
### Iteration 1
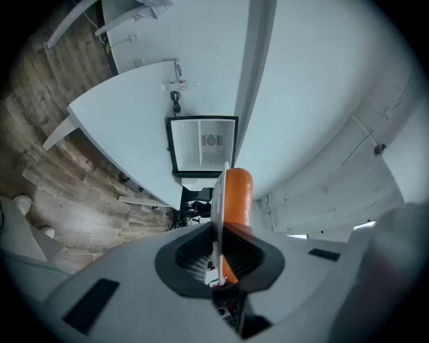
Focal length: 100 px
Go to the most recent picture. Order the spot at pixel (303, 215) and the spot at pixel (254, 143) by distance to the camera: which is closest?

the spot at pixel (254, 143)


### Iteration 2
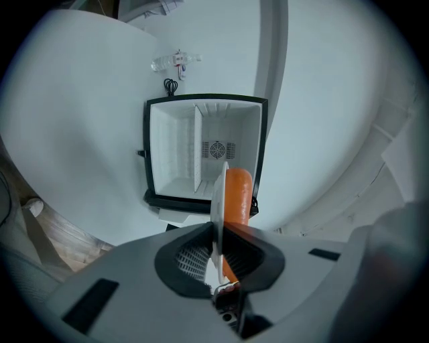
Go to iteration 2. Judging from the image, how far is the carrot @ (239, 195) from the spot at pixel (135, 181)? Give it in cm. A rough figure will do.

41 centimetres


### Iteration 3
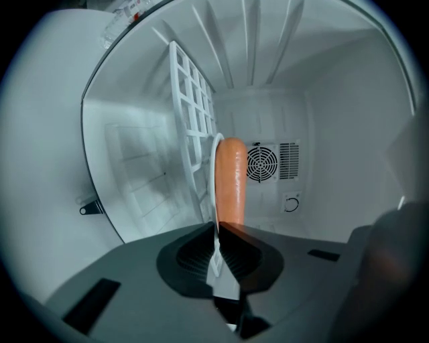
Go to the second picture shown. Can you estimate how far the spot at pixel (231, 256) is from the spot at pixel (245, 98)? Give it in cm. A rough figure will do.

42 centimetres

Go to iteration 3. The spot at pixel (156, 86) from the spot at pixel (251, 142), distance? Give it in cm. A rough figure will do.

23 centimetres

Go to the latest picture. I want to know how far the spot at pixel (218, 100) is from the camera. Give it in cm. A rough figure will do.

22 centimetres

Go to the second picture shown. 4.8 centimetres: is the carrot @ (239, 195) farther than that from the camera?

yes

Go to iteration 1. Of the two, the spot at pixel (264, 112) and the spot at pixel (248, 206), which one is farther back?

the spot at pixel (264, 112)

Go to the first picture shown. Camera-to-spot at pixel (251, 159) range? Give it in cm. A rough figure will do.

168 centimetres

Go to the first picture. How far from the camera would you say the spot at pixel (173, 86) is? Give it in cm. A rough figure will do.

48 centimetres

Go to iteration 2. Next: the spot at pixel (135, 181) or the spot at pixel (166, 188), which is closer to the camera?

the spot at pixel (135, 181)

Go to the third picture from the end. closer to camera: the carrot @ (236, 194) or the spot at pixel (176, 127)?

the carrot @ (236, 194)

